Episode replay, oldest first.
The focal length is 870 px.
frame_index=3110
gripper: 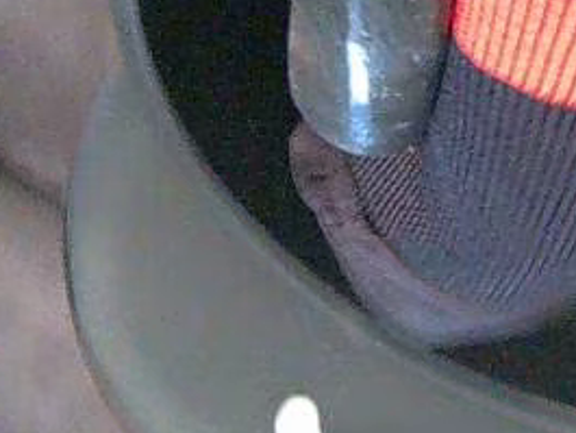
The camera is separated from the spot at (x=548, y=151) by 66 mm.
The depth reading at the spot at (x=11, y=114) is 821 mm.
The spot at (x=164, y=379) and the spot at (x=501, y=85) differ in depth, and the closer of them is the spot at (x=501, y=85).
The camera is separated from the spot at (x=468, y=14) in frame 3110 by 61 mm.
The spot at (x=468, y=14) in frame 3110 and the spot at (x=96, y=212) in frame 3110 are 348 mm apart.
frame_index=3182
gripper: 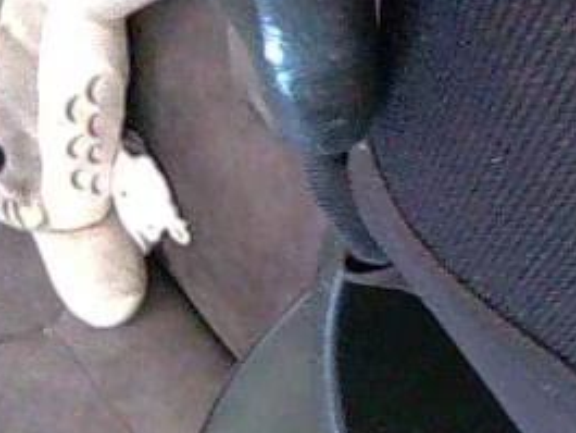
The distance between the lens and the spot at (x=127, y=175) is 810 mm.
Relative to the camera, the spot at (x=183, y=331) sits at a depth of 931 mm.
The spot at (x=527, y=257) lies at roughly 87 mm from the camera.
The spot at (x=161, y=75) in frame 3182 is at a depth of 726 mm.
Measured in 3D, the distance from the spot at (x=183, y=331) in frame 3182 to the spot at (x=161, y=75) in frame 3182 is 312 mm.
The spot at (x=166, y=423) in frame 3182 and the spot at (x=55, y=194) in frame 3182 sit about 261 mm from each other.
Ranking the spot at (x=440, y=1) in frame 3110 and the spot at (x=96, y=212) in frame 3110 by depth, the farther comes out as the spot at (x=96, y=212) in frame 3110.
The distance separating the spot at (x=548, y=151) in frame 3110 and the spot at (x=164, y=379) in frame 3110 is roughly 339 mm.
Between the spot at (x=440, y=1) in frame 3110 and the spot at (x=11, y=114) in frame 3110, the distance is 805 mm.
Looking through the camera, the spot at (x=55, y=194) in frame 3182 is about 790 mm away.
